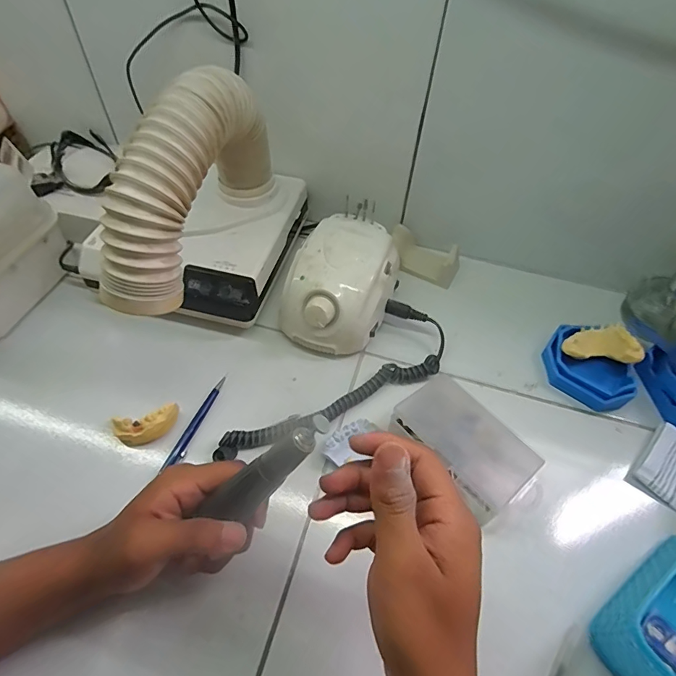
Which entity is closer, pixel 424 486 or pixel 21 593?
pixel 424 486

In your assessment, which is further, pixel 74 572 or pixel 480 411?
pixel 480 411

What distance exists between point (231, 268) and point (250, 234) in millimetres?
57

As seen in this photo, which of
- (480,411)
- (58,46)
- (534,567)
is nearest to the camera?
(534,567)

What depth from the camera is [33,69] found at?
1015 millimetres

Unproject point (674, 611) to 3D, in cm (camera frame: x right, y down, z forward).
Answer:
(25.0, 20.4, 31.9)

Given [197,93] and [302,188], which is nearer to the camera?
[197,93]

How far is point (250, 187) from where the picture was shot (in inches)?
18.70

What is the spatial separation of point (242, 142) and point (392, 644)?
41.2 centimetres

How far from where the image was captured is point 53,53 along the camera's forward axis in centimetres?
102.7

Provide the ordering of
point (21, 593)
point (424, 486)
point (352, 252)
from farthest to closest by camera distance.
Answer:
point (352, 252), point (21, 593), point (424, 486)

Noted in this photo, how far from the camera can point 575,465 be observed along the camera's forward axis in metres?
0.634

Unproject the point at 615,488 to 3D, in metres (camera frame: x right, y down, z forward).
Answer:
(0.375, 0.204, 0.580)

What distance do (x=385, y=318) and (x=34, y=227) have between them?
0.384 meters

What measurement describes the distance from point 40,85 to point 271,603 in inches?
50.66

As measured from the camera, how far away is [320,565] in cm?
33.1

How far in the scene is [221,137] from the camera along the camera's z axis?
352 millimetres

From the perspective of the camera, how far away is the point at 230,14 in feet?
1.338

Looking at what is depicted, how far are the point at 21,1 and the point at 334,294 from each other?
1.057 metres

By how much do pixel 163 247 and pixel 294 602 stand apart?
284mm

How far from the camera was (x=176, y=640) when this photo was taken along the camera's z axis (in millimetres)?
306

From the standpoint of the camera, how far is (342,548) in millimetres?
261

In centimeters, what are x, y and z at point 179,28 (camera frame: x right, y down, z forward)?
(-16.2, -31.7, 44.0)
